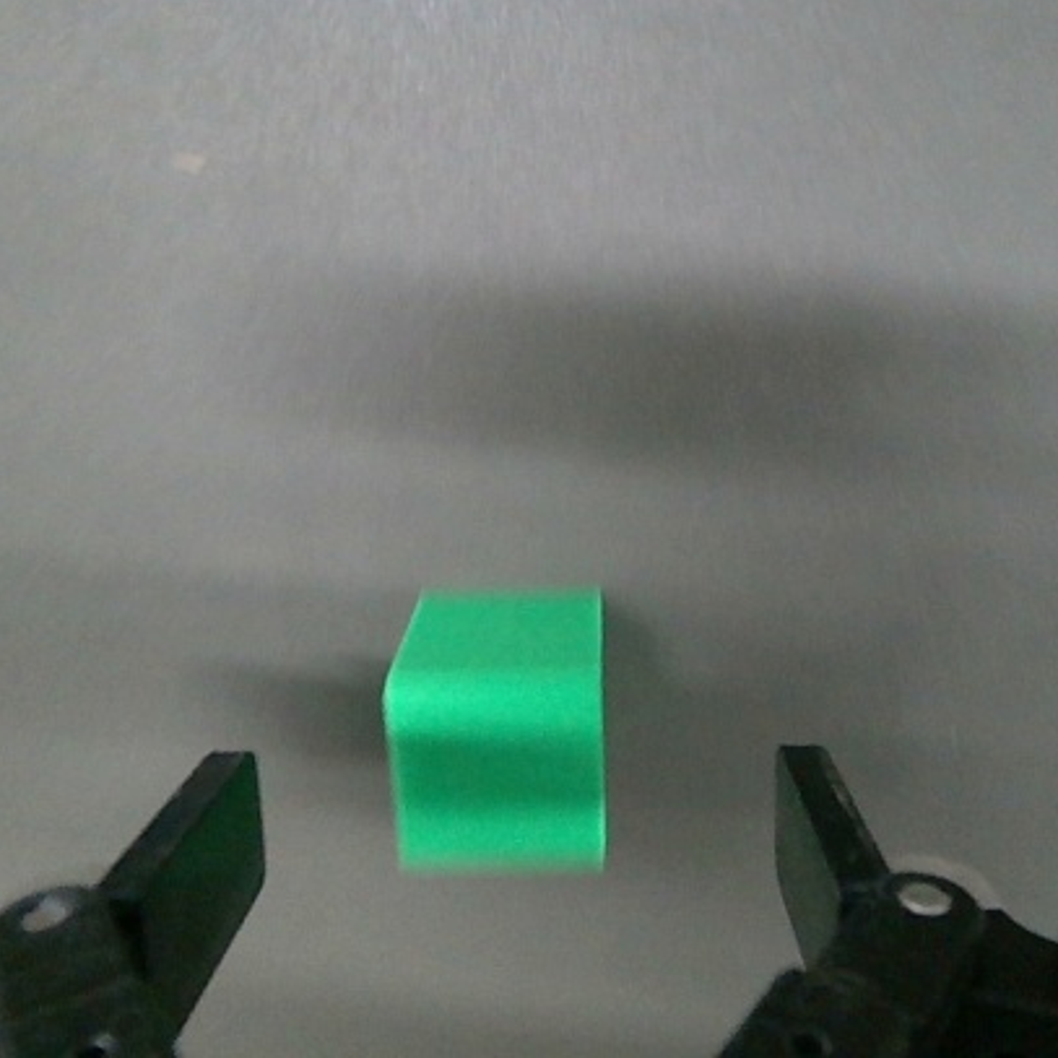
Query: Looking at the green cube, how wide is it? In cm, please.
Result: 3.2
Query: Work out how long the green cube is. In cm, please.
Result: 4.7
